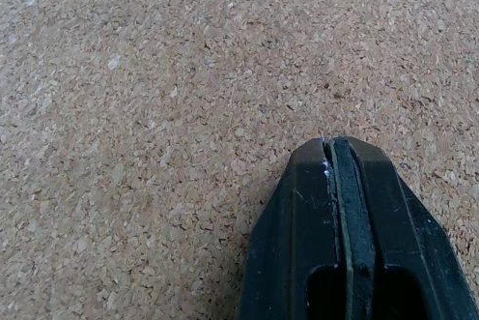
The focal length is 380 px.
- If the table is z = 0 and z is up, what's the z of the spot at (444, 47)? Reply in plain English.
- It's 0.0 centimetres up.
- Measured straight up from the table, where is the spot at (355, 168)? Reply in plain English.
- Its height is 2.5 centimetres.
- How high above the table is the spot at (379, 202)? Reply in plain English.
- Its height is 3.2 centimetres.
